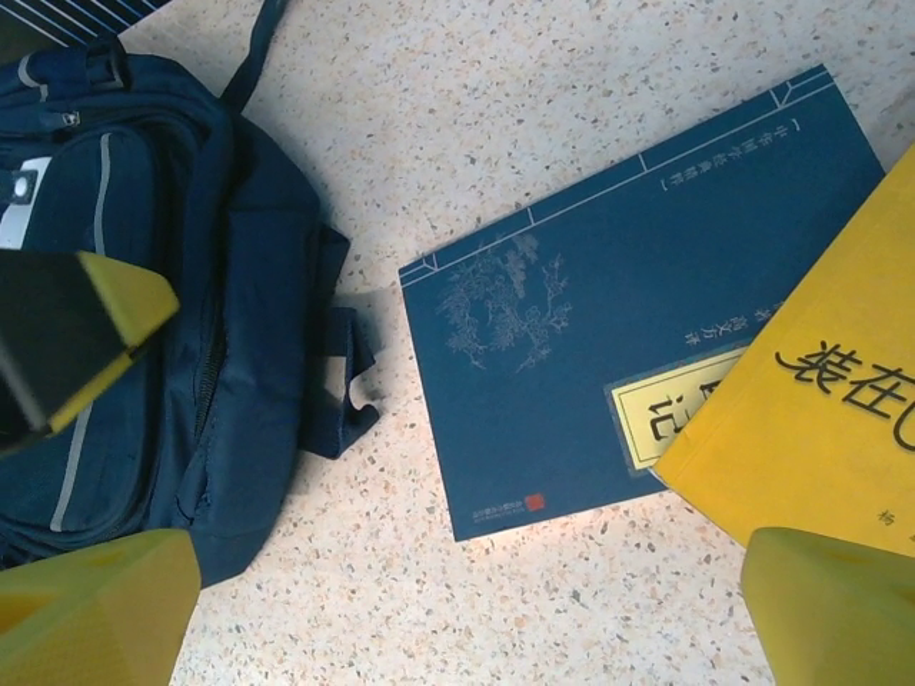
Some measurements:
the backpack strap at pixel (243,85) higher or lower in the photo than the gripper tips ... higher
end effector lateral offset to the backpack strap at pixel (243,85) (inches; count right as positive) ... -6
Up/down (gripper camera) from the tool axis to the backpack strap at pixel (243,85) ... up
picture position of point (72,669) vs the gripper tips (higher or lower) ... lower
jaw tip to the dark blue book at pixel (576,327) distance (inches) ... 6
